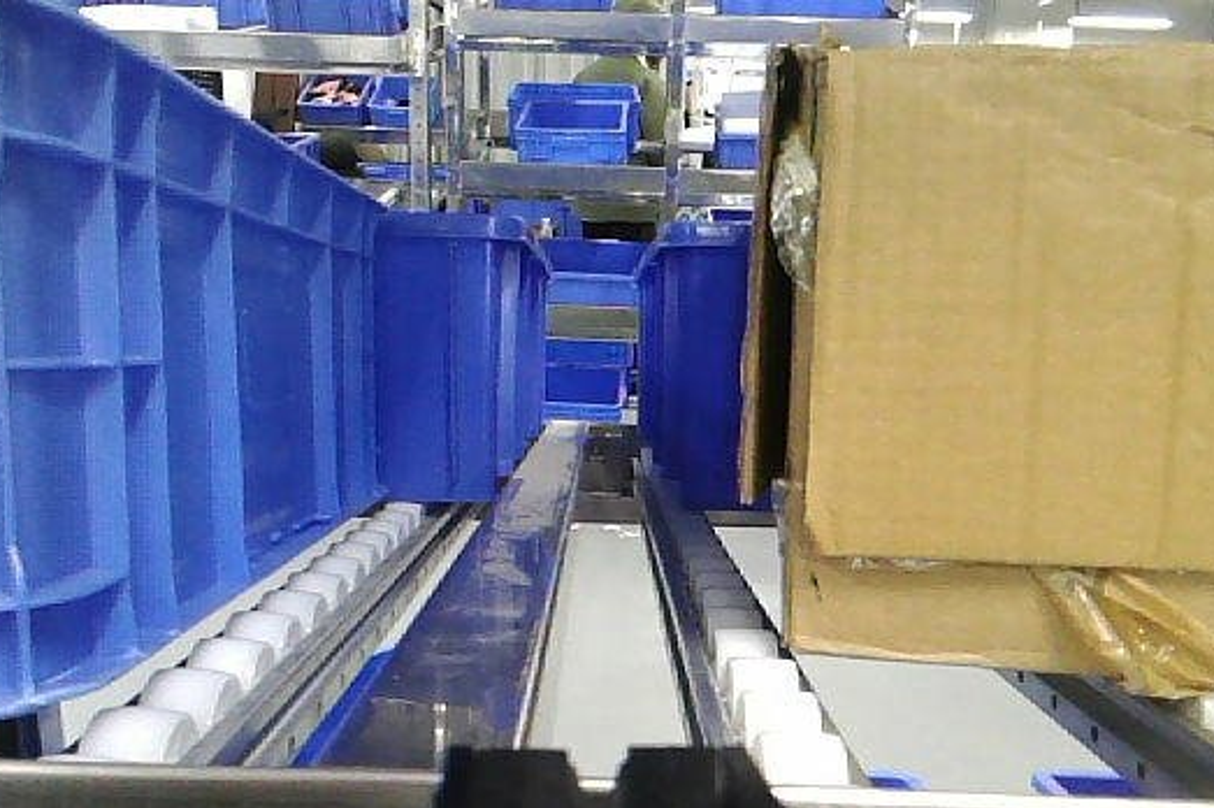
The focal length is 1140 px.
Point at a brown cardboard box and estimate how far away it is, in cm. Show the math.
Location: (1050, 326)
Edge pixels: (1038, 669), (1048, 50)
Span in the image = sqrt((1048 - 1038)^2 + (669 - 50)^2) = 619 px
Real span: about 18.7 cm
Distance from the camera = focal length * real span / span in the image = 1140 * 18.7 / 619 = 34.4 cm
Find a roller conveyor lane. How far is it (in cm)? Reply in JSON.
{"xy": [750, 674], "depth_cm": 37.9}
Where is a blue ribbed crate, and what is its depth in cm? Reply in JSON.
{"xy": [89, 351], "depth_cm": 28.2}
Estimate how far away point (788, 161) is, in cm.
35.7
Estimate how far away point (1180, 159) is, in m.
0.333
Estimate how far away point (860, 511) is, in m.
0.356
